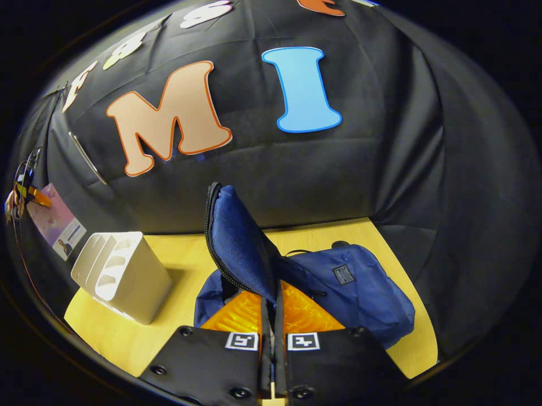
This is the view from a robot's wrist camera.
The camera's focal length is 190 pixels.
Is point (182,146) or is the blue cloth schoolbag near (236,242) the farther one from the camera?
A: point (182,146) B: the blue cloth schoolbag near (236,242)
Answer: A
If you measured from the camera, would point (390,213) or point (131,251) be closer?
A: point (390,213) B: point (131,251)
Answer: B
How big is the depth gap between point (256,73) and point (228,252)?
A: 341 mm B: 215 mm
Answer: B
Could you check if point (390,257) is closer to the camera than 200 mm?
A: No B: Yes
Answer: A
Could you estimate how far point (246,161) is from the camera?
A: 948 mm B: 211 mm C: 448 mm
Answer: C
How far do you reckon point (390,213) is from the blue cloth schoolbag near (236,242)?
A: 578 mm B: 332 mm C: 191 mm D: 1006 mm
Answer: A
